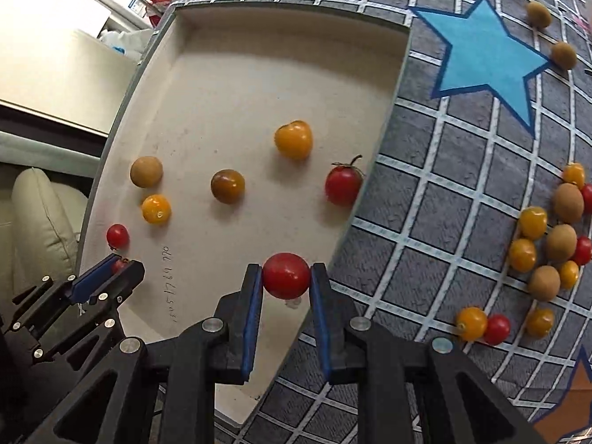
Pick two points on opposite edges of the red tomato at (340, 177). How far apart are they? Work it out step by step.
Physical span ~ 2.0 cm
Edge pixels: (328, 174), (361, 183)
Span in the image = sqrt((361 - 328)**2 + (183 - 174)**2) = 34 px
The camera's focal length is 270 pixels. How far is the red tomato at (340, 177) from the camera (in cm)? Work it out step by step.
Depth = focal length * physical span / span in the image = 270 * 2.0 / 34 = 15.9 cm
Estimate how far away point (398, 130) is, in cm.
16.4
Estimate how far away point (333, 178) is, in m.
0.156
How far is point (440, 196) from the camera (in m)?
0.153
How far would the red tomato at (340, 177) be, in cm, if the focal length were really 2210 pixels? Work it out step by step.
Depth = focal length * physical span / span in the image = 2210 * 2.0 / 34 = 130.0 cm
